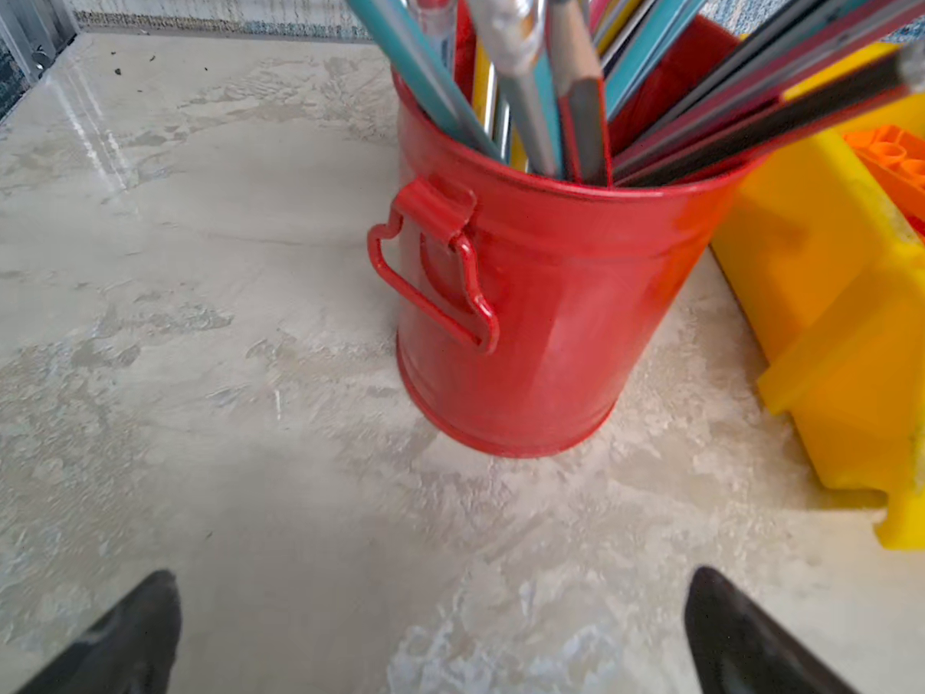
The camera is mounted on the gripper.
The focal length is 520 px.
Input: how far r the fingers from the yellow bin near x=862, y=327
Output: 147 millimeters
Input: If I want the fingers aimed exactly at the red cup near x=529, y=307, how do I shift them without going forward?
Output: right by 25 millimeters / up by 29 millimeters
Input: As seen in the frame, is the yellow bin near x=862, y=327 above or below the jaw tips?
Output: above
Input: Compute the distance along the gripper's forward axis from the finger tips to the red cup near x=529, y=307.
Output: 48 millimeters
